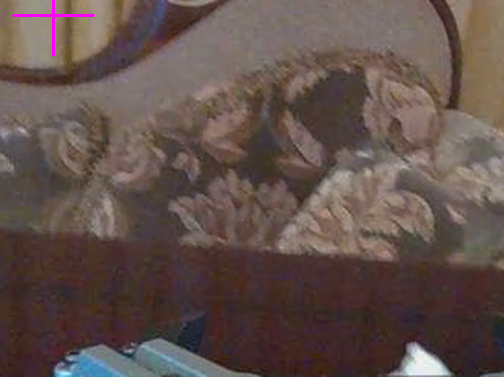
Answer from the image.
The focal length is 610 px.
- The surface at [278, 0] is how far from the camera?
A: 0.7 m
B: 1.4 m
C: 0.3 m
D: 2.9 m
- B: 1.4 m
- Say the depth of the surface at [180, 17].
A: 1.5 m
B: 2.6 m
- A: 1.5 m
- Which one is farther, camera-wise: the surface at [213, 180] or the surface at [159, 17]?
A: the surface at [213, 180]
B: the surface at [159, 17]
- B: the surface at [159, 17]
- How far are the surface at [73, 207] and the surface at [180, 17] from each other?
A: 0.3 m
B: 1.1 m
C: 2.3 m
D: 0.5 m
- D: 0.5 m
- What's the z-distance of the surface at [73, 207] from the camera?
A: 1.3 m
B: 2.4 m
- A: 1.3 m
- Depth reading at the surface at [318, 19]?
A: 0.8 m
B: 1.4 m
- B: 1.4 m
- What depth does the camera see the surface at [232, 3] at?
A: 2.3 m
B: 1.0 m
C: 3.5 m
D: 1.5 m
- D: 1.5 m
